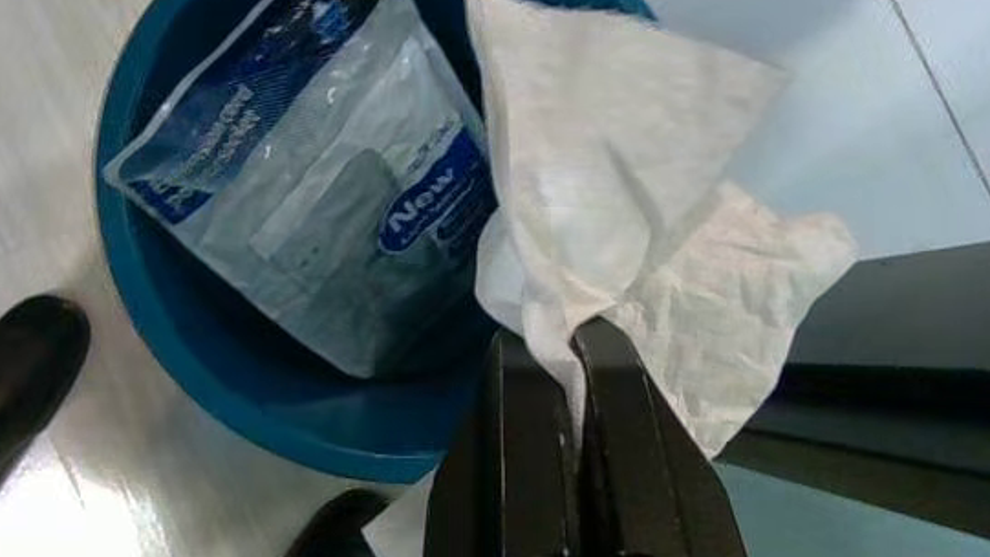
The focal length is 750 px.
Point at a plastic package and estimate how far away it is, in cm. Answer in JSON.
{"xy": [312, 162], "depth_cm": 40.5}
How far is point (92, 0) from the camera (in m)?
0.62
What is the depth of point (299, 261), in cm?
42.6
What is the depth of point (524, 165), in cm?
9.6
